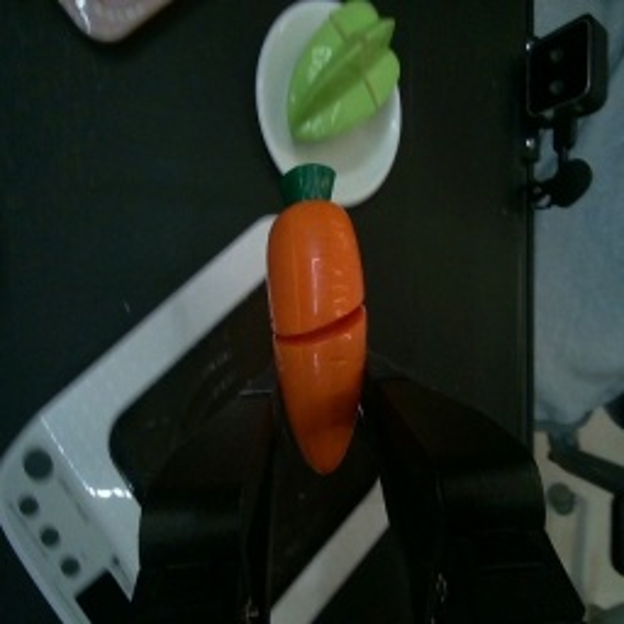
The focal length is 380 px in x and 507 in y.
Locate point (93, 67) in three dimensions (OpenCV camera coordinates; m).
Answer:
(-0.124, -0.105, 0.214)

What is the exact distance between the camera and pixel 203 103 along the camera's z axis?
0.764 ft

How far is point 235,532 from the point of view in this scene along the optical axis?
0.07 meters

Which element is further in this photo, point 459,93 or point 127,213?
point 459,93

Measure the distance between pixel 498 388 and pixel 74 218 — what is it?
1.024 ft

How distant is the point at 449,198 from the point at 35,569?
0.995 ft

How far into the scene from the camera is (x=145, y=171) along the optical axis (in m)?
0.22

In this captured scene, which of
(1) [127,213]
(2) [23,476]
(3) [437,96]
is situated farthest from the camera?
(3) [437,96]

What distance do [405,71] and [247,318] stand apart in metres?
0.18

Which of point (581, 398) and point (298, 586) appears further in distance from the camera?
point (581, 398)

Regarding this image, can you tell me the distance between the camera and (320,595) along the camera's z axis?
23.6cm

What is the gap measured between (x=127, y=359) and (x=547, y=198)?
32.4 cm

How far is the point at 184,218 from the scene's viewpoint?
231mm

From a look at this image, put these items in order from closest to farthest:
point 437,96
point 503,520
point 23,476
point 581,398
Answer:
point 503,520
point 23,476
point 437,96
point 581,398

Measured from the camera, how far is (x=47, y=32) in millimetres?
207

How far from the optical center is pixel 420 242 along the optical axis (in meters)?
0.28

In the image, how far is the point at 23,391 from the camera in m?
0.21

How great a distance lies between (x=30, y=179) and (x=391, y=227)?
221mm

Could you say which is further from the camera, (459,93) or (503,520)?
(459,93)

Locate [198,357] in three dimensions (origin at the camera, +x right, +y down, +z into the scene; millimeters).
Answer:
(-61, 17, 203)

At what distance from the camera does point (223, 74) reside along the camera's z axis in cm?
23.6

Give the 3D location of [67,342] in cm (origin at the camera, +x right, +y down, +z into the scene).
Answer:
(-13.8, 1.2, 21.2)
